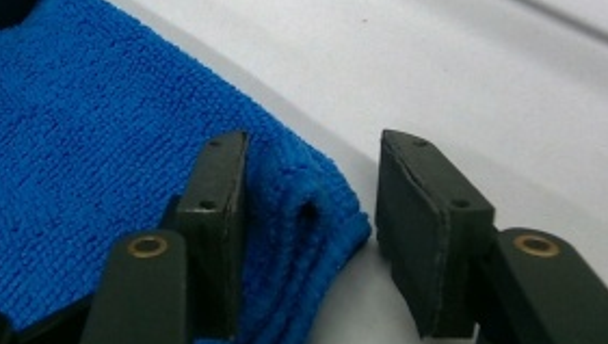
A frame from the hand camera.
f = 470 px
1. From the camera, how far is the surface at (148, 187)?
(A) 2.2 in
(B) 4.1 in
B
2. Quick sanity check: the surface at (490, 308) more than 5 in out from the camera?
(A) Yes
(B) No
B
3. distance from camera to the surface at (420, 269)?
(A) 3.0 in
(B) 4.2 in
A
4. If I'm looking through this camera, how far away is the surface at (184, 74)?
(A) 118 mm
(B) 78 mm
A
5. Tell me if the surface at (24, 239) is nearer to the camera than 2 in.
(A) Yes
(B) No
B
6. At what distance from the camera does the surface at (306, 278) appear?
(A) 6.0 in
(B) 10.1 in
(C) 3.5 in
C
